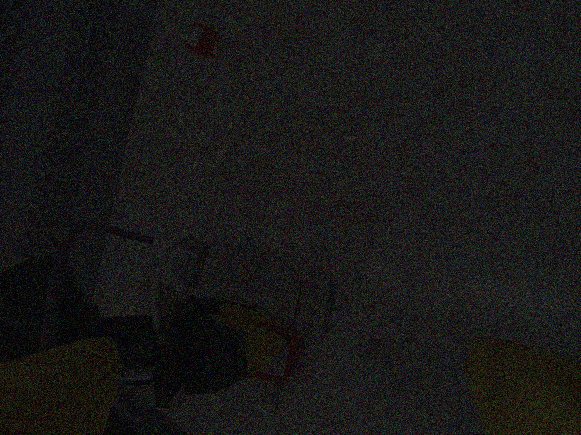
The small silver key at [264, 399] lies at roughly 341 mm from the camera.
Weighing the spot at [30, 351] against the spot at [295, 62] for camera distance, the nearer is the spot at [30, 351].
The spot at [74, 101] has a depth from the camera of 661 mm.
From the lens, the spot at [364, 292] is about 294 mm away.
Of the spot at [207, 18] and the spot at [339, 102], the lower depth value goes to the spot at [339, 102].
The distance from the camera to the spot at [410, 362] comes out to 260 mm.
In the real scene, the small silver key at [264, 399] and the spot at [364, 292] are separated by 149 mm, point to point.
